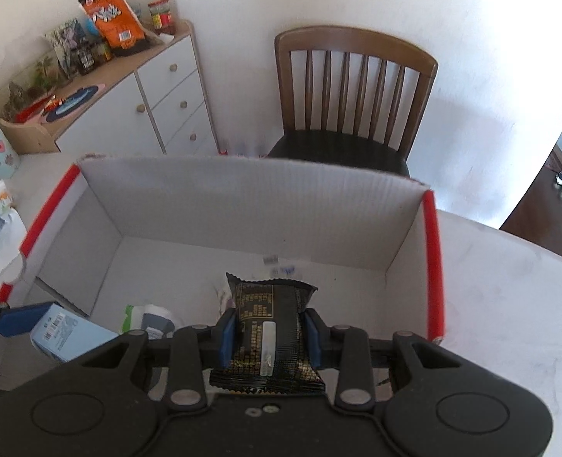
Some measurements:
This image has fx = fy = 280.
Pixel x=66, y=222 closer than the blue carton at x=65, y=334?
nope

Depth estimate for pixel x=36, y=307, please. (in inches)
The z-distance from the camera to pixel x=36, y=307 is 5.2 inches.

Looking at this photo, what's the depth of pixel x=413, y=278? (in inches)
From the viewpoint of this photo, pixel x=413, y=278 is 6.3 inches away.

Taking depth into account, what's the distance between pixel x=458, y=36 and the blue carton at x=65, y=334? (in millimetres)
The real-world distance between pixel x=458, y=36 and the blue carton at x=65, y=334 is approximately 964 millimetres.

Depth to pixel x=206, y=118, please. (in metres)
Pixel x=206, y=118 sits 0.996 metres from the camera.

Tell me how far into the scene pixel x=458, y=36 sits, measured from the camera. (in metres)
From where the picture was taken, pixel x=458, y=36 is about 0.550 metres away.

